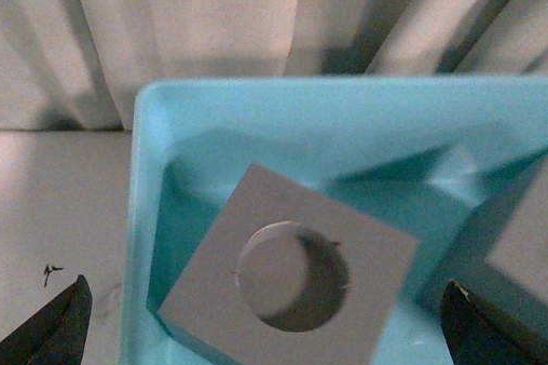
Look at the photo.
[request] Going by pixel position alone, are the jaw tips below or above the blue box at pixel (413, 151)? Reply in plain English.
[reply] In the image, the jaw tips are below the blue box at pixel (413, 151).
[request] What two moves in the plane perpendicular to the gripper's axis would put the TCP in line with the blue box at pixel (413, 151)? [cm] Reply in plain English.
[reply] The sideways and vertical offset from the gripper's axis to the blue box at pixel (413, 151) is 12.0 centimetres to the right and 4.7 centimetres down.
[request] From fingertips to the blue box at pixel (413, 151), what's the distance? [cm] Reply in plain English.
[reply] Right now, the blue box at pixel (413, 151) is 22.2 centimetres from the gripper tips.
